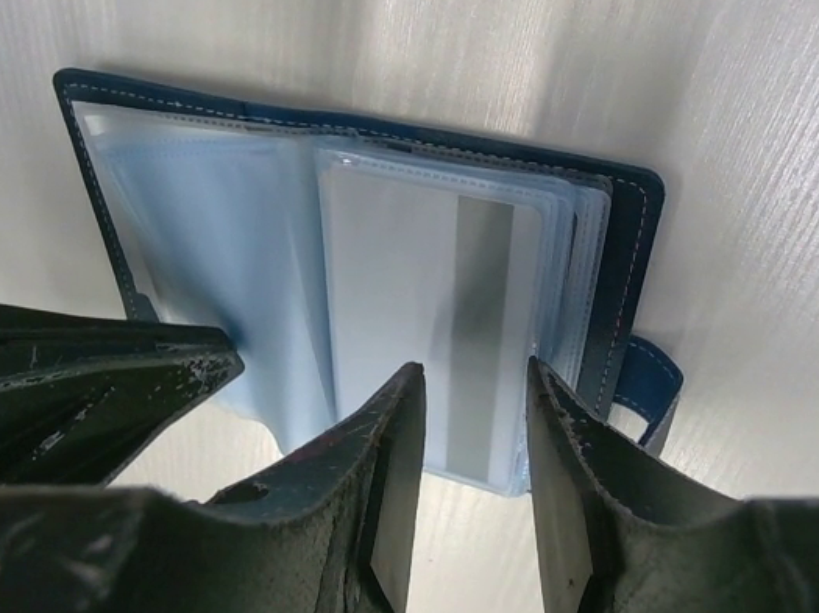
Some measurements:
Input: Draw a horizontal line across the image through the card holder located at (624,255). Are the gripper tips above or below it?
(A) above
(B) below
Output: (B) below
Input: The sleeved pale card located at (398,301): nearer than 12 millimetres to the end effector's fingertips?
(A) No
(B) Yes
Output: (A) No
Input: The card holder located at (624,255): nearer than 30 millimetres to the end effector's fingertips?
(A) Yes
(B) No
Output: (B) No
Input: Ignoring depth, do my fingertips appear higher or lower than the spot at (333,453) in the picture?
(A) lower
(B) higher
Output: (B) higher
